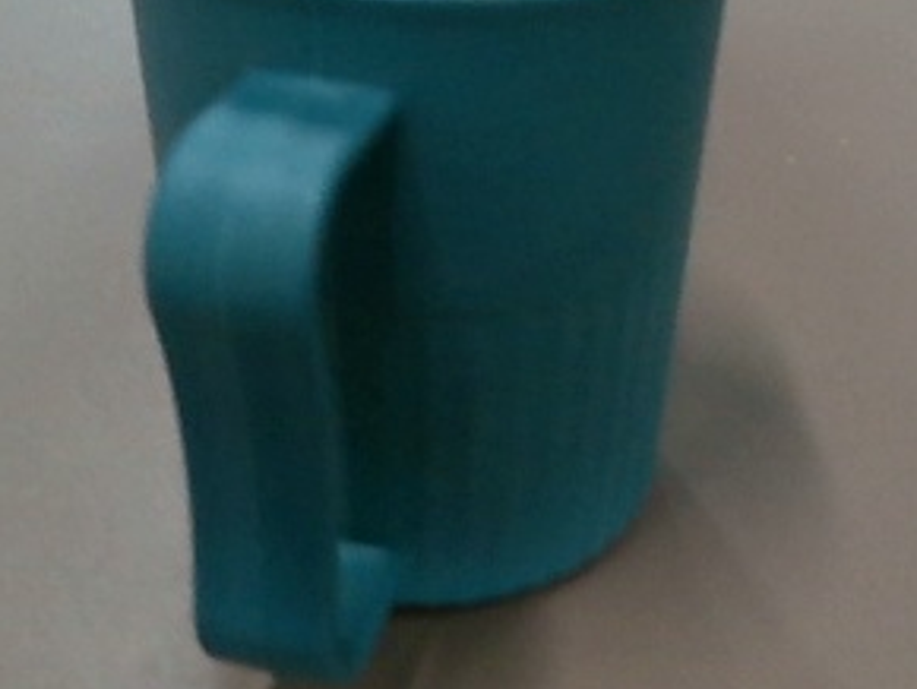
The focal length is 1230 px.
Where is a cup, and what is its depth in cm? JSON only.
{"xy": [428, 42], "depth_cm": 13.2}
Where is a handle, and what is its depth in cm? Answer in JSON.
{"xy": [260, 178], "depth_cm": 12.1}
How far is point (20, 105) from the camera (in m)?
0.308
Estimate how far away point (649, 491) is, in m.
0.203
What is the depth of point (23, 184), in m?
0.273
